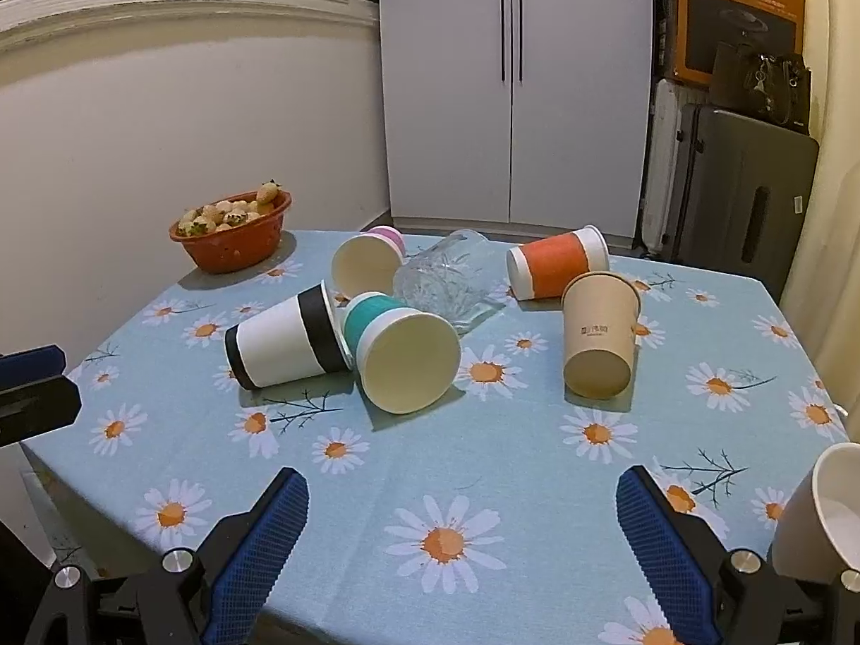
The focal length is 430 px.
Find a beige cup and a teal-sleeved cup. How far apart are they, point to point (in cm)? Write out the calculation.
Beige cup: at (599, 303), depth ≈ 32.0 cm
Teal-sleeved cup: at (407, 351), depth ≈ 29.2 cm
Difference across the image ≈ 14.8 cm
Depth difference = 32.0 − 29.2 = 2.8 cm
Total distance = √(difference across the image² + depth difference²) = √(14.8² + 2.8²) = 15.1 cm
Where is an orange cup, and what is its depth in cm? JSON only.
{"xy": [540, 267], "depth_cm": 40.6}
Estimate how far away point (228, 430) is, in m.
0.30
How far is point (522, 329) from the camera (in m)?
0.40
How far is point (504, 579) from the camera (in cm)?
21.0
